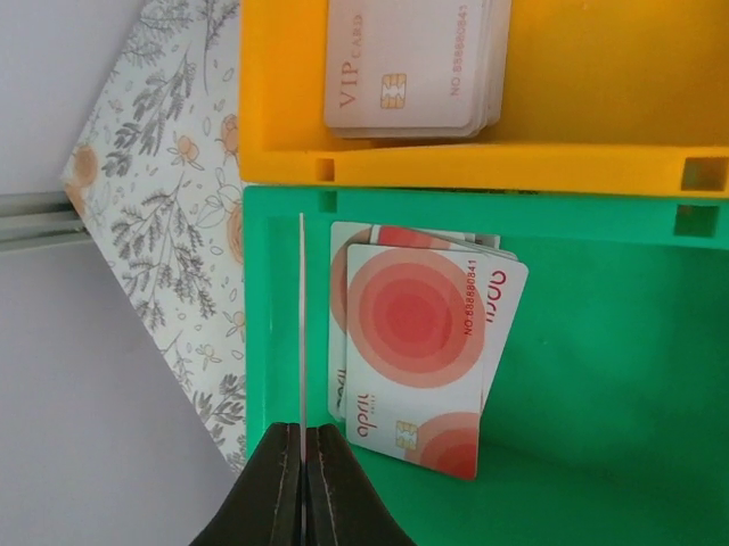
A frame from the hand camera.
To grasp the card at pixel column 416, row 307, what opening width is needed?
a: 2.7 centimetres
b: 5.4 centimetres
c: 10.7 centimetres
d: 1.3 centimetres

b

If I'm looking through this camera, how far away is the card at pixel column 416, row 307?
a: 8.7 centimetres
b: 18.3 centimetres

b

